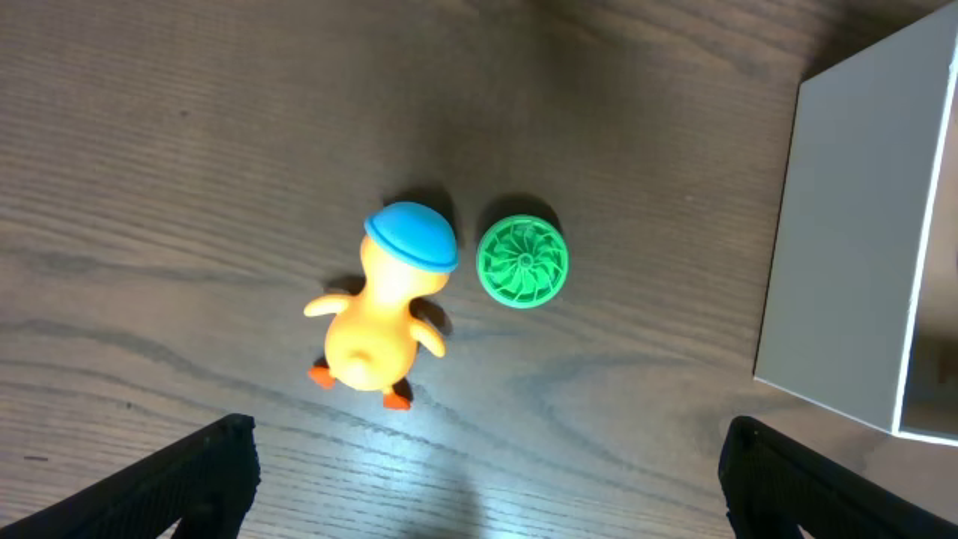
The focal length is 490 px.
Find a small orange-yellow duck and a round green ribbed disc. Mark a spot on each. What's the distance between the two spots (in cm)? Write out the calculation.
Small orange-yellow duck: at (377, 334), depth ≈ 25.3 cm
Round green ribbed disc: at (524, 252), depth ≈ 26.8 cm
Gap in the image plane ≈ 8.9 cm
Depth gap = 26.8 - 25.3 = 1.5 cm
Distance = sqrt(gap in the image plane^2 + depth gap^2) = sqrt(8.9^2 + 1.5^2) = 9.0 cm
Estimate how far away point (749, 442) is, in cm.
8.5
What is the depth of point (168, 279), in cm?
28.8
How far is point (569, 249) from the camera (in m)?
0.297
